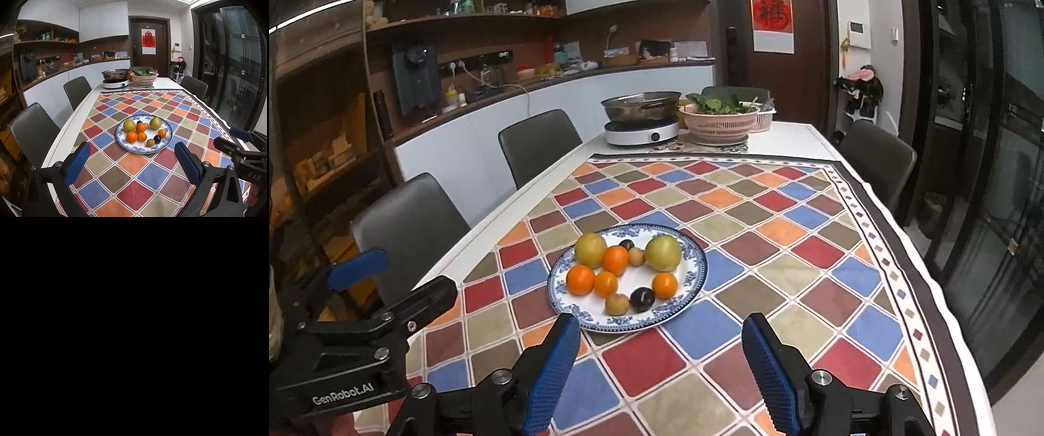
Operator: depth of the induction cooker near column 116, row 83
[meters] Number only.
Robot: 0.835
Operator: How far away does the spot at pixel column 145, row 34 sit from the point where this was shot, in meters? Number only.
Robot: 1.896
Operator: is the camera less than 0.2 m away from the blue-and-white plate near column 144, row 150
Reply YES or NO.
Robot: NO
Operator: The spot at pixel column 72, row 84 or the spot at pixel column 66, row 136: which one is farther away from the camera?
Robot: spot at pixel column 72, row 84
Operator: Estimate the distance between the camera and the spot at pixel column 177, row 122. [meters] Number only.
Robot: 0.442
Operator: From the induction cooker near column 116, row 83, how far is the blue-and-white plate near column 144, row 150, in meters? Number only.
Robot: 0.669
Operator: Can you measure the spot at pixel column 72, row 84 to the spot at pixel column 191, row 190, in meters? Number only.
Robot: 1.078
